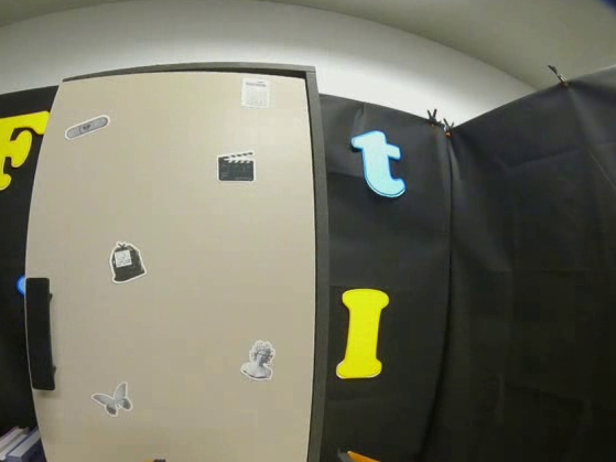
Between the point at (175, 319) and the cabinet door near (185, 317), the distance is 11 millimetres.
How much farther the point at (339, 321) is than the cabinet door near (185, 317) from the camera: 585 millimetres.
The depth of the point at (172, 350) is 317 millimetres.
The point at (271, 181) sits 385 millimetres from the camera.
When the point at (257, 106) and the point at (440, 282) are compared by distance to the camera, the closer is the point at (257, 106).
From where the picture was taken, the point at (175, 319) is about 325 millimetres away.
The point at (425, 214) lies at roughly 1045 millimetres from the camera.
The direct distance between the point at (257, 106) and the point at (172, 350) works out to 327 millimetres.
